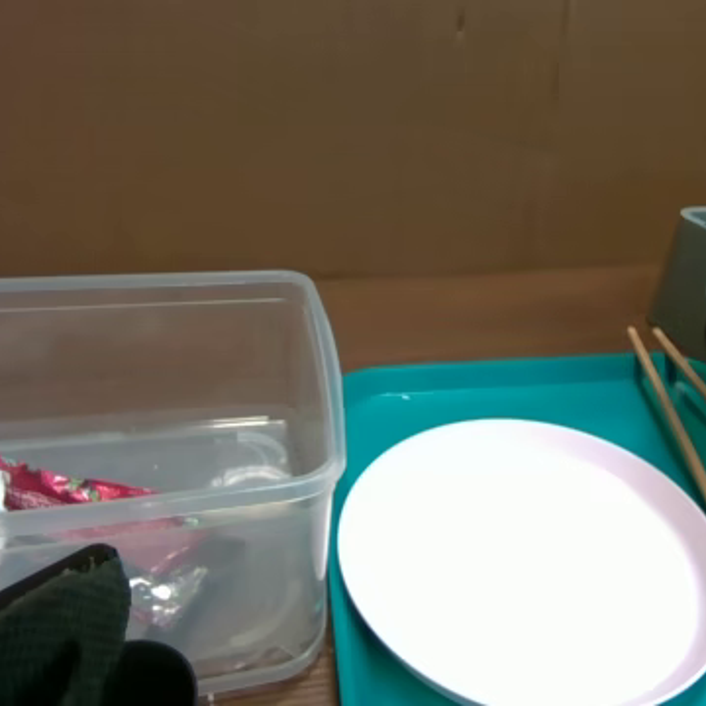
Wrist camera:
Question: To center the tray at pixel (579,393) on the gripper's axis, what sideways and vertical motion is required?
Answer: Right: 104 millimeters / down: 155 millimeters.

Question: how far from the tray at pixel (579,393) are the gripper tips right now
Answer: 380 millimeters.

